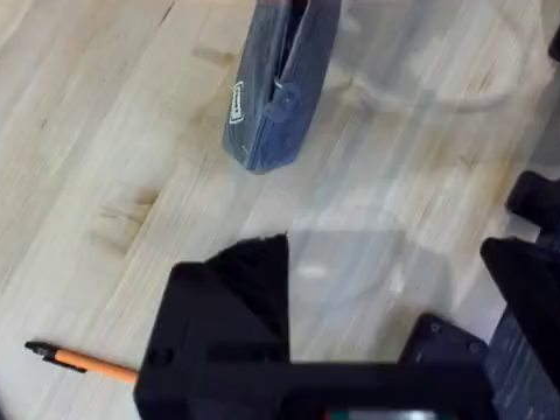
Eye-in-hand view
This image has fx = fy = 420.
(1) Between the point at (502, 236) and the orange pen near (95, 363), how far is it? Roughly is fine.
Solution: approx. 419 mm
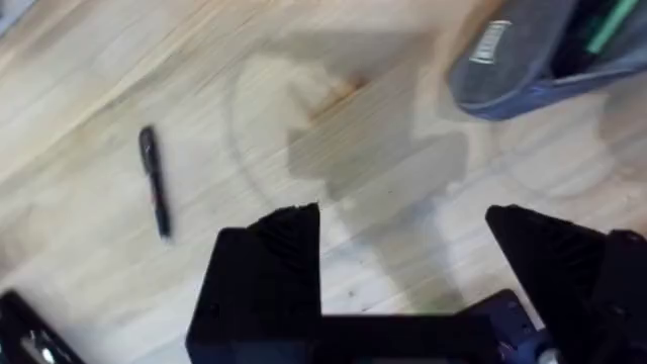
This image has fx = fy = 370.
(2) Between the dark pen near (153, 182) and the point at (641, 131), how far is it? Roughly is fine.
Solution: approx. 525 mm
